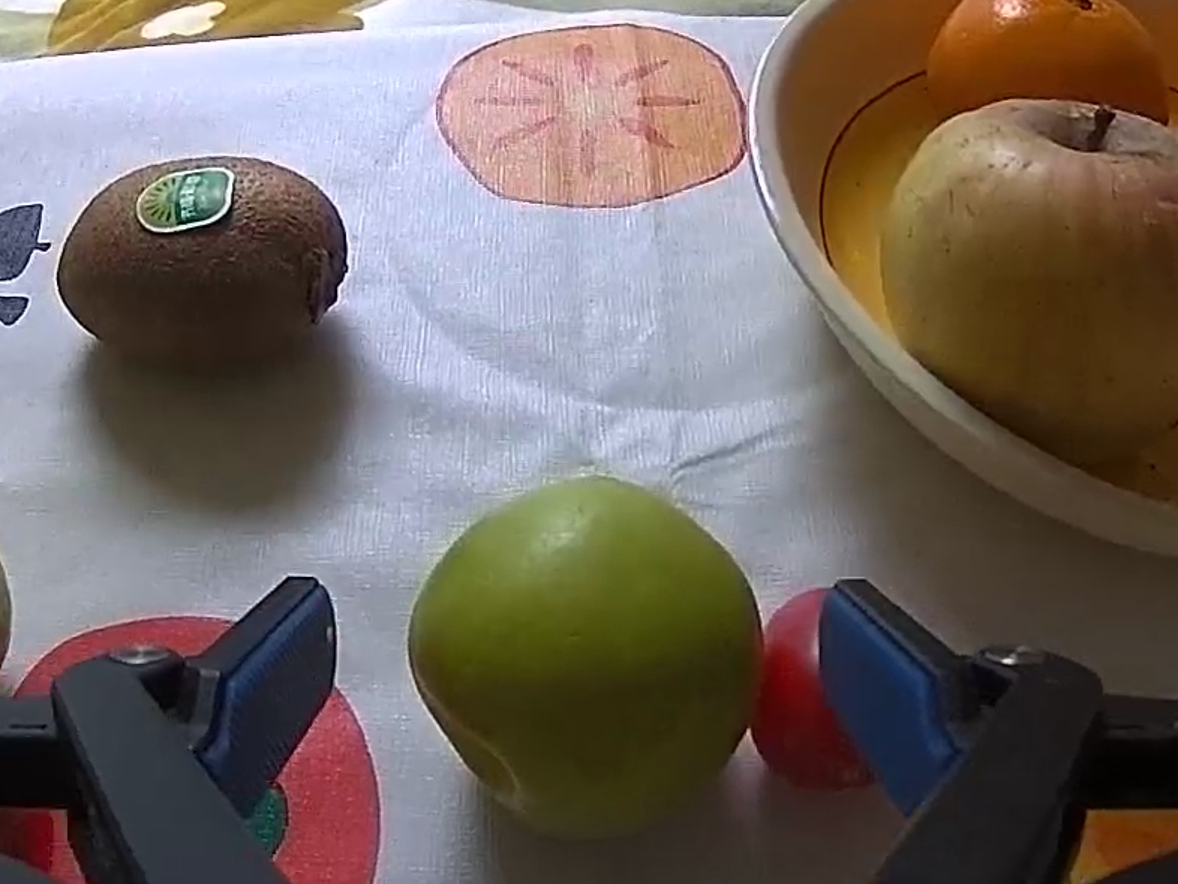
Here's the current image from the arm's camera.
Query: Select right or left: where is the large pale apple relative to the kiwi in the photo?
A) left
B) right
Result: B) right
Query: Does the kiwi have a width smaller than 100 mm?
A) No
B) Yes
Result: B) Yes
